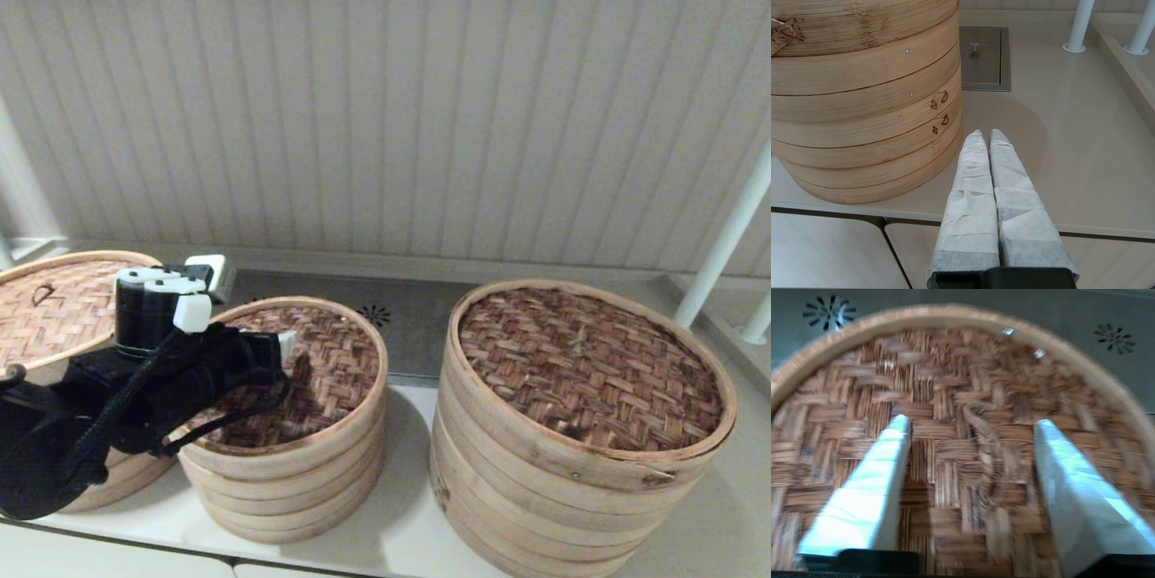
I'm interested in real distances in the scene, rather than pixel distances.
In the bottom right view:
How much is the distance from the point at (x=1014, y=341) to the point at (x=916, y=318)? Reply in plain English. Best guess: 7.3cm.
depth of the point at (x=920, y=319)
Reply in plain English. Close to 18.4cm.
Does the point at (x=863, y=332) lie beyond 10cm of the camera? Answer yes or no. yes
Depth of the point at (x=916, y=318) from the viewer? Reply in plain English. Maybe 18.3cm.
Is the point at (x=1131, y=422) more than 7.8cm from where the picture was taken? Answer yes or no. yes
